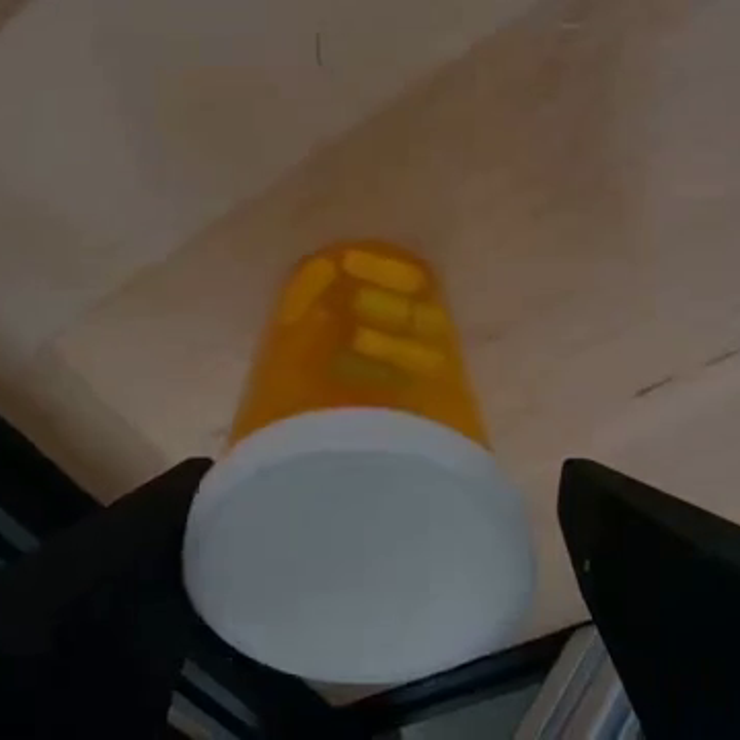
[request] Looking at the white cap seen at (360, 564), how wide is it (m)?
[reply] About 0.044m
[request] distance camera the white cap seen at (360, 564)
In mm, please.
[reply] About 84mm
